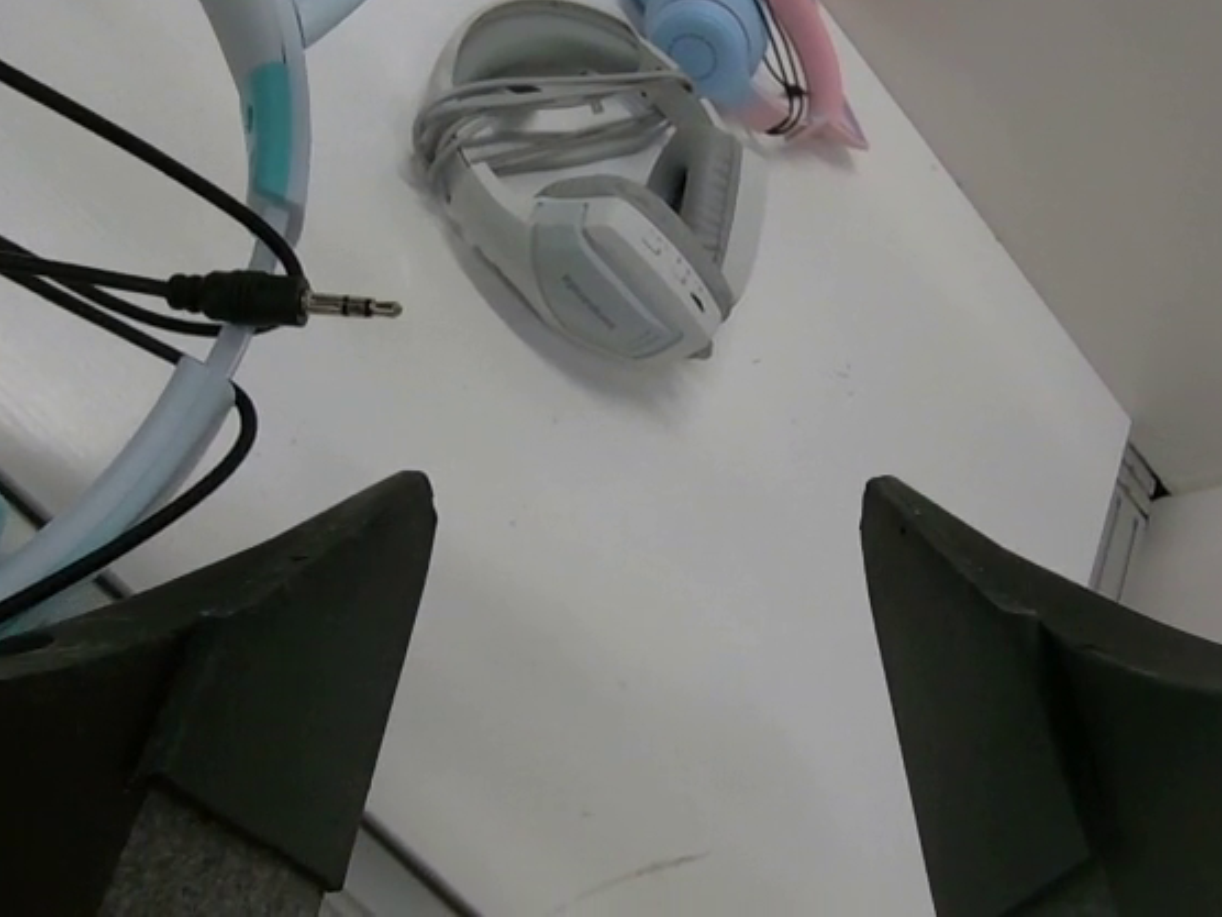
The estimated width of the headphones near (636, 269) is 20.9 centimeters.
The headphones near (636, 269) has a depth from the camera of 41.9 centimeters.
